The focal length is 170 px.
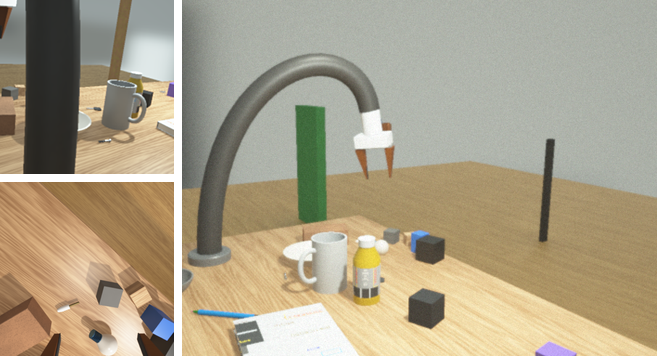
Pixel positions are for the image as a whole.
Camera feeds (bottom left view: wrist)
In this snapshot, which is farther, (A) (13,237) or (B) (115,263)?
(B) (115,263)

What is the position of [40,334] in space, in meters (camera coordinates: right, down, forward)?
(-0.070, 0.098, 0.253)

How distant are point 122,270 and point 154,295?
8.0cm

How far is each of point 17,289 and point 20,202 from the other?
134mm

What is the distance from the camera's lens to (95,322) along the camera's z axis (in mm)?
307

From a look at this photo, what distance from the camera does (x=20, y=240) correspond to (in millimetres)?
256

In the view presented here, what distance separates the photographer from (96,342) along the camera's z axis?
29.0 centimetres

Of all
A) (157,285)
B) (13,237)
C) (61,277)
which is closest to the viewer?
(13,237)

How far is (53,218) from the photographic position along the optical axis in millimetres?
254

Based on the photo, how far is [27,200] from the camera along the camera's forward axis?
24.3 cm

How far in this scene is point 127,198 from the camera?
92.9 centimetres

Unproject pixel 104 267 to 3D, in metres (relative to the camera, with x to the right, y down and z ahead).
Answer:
(0.030, -0.003, 0.282)

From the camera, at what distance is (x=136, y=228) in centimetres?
97.6

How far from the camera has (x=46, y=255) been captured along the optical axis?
0.874 ft

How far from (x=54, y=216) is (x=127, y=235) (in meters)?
0.789

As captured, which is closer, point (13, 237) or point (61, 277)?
point (13, 237)

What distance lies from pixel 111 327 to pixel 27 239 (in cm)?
21.3
